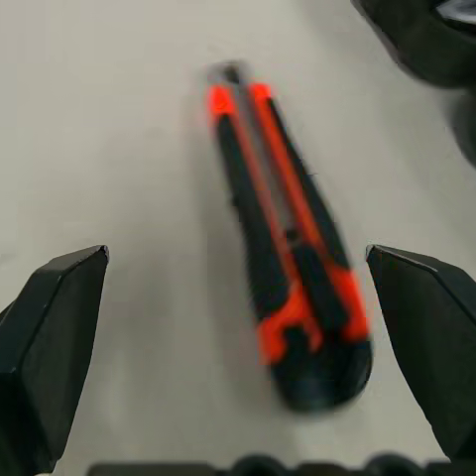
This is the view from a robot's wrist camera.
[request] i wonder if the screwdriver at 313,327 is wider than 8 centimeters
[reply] No
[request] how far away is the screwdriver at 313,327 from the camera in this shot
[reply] Roughly 12.9 centimeters from the viewpoint.
